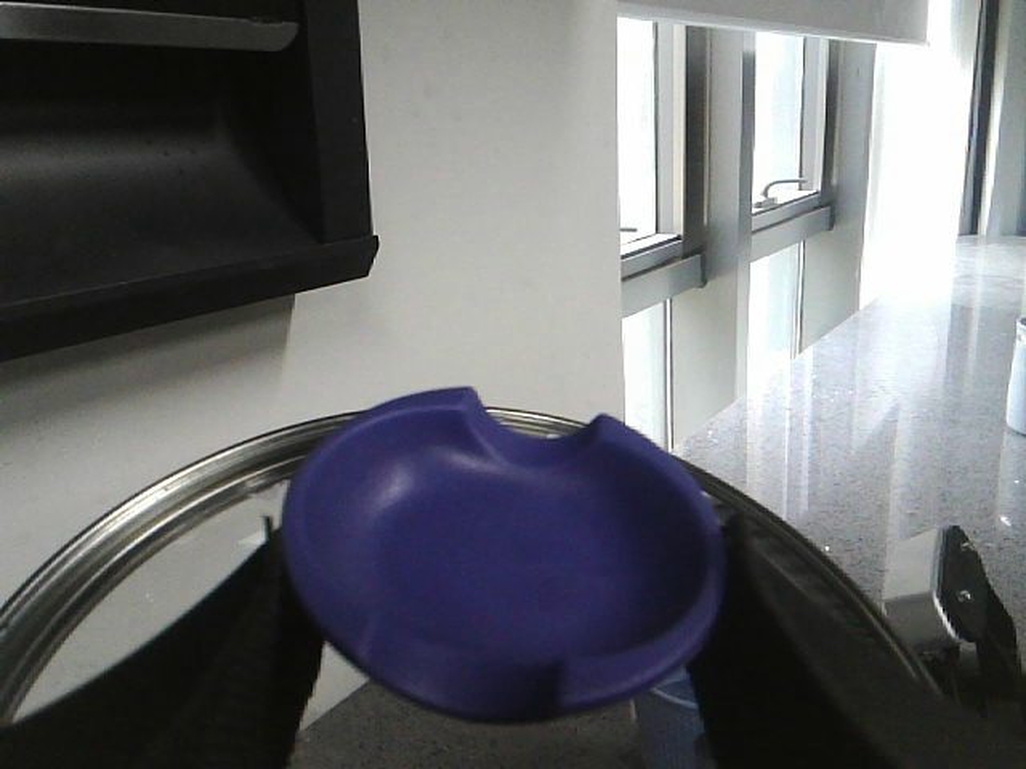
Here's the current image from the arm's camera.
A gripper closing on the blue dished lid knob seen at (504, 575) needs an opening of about 5.8 cm.
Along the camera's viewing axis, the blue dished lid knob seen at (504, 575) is 10.9 cm out.
